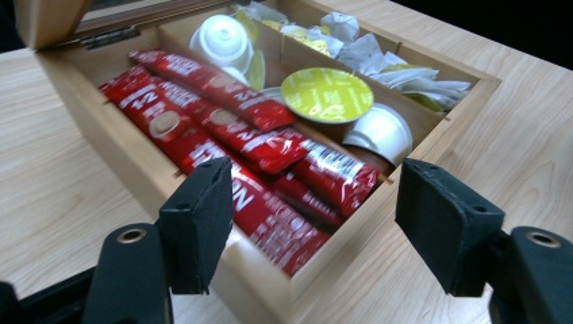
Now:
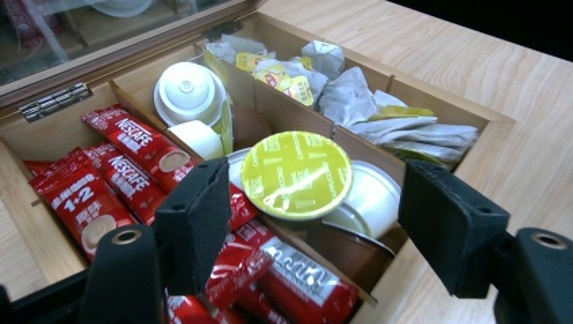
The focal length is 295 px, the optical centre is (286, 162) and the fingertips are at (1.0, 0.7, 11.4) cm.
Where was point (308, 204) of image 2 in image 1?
[338, 113]
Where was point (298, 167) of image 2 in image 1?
[328, 89]
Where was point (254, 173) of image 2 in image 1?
[292, 91]
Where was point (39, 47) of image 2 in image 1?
out of view
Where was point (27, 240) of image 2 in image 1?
[104, 127]
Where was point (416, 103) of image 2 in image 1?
[420, 64]
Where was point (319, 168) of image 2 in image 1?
[345, 91]
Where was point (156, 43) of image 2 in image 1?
[197, 1]
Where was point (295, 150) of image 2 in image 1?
[325, 79]
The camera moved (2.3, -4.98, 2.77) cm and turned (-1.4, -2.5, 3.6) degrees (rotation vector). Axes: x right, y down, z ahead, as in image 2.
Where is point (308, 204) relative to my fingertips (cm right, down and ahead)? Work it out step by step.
In image 1: (338, 113)
Lens distortion: small
With the camera's turn undone = (338, 113) rotated by (1.4, 2.5, -3.6) degrees = (348, 101)
Shift in y = 101 - 204 = -103 px
Pixels from centre = 101 - 162 = -61 px
Depth = (focal length * move down - pixels from centre * move ahead) / shift = (295 * (-4.98) - (-61) * 2.77) / (-103) = (-1469.1 - (-168.97)) / (-103) = -1300.13 / (-103) = 12.6 cm
Right of the camera = (x - centre x) * depth / focal length = (308 - 286) * 12.6 / 295 = 0.9 cm
Down from the camera = (y - centre y) * depth / focal length = (204 - 162) * 12.6 / 295 = 1.8 cm
From the fingertips = (right, down, depth) - fingertips = (0.9, 1.8, 12.6) - (1.0, 0.7, 11.4) = (-0.1, 1.1, 1.2) cm
Between the fingers? maybe
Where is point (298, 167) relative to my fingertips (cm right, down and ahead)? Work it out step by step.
In image 1: (328, 89)
Lens distortion: small
With the camera's turn undone = (328, 89) rotated by (1.4, 2.5, -3.6) degrees = (337, 78)
Shift in y = 78 - 167 = -89 px
Pixels from centre = 78 - 162 = -84 px
Depth = (focal length * move down - pixels from centre * move ahead) / shift = (295 * (-4.98) - (-84) * 2.77) / (-89) = (-1469.1 - (-232.68)) / (-89) = -1236.42 / (-89) = 13.9 cm
Right of the camera = (x - centre x) * depth / focal length = (298 - 286) * 13.9 / 295 = 0.6 cm
Down from the camera = (y - centre y) * depth / focal length = (167 - 162) * 13.9 / 295 = 0.2 cm
From the fingertips = (right, down, depth) - fingertips = (0.6, 0.2, 13.9) - (1.0, 0.7, 11.4) = (-0.4, -0.5, 2.5) cm
Between the fingers? no
